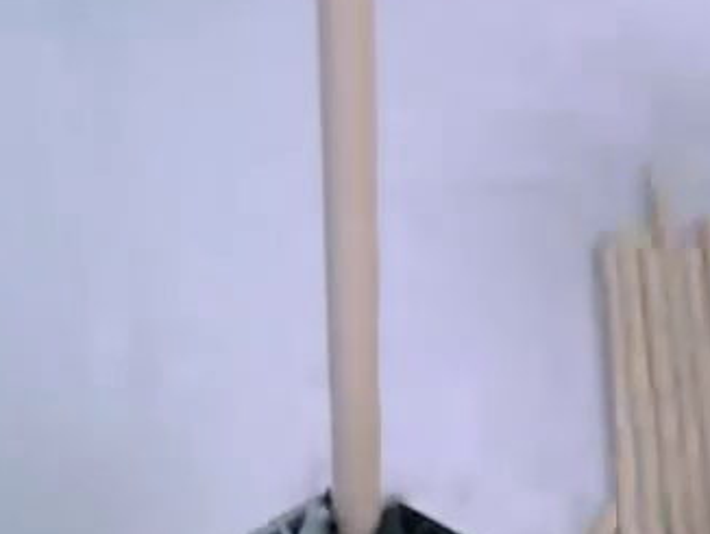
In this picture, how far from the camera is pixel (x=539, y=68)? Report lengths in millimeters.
Its depth is about 330 mm.

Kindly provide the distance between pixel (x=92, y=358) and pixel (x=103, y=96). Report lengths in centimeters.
Approximately 10.4 cm.

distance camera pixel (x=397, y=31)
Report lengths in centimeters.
Estimated at 35.3 cm.

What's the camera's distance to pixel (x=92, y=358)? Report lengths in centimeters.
34.4 cm, roughly.

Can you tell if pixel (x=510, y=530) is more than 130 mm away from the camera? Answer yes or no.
Yes

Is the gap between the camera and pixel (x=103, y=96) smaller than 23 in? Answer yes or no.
Yes

